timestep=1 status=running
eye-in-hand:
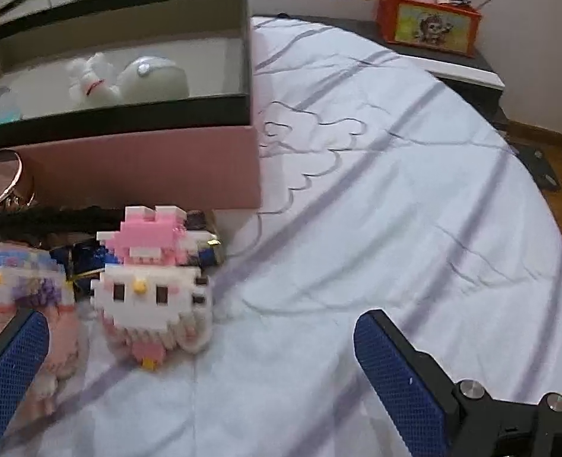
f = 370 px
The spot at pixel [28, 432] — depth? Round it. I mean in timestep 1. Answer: About 10 cm
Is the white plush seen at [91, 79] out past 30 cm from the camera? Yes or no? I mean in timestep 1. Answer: No
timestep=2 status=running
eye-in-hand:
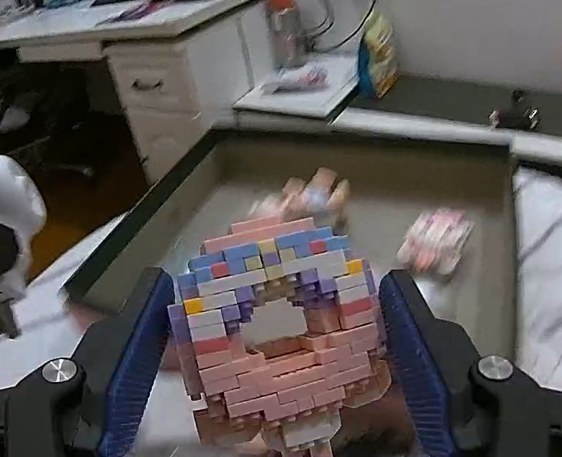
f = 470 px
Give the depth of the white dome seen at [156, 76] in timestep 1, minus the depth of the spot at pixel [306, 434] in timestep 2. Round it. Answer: 6 cm
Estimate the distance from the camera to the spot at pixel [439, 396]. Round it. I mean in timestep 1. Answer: About 7 cm
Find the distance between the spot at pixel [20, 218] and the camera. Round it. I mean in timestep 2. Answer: About 16 cm
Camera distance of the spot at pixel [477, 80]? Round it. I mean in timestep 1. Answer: About 91 cm
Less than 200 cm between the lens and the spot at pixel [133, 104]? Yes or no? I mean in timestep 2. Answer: Yes
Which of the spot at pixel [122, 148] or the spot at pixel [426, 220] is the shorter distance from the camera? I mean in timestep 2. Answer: The spot at pixel [426, 220]
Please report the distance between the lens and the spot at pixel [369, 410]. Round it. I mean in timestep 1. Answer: About 11 cm
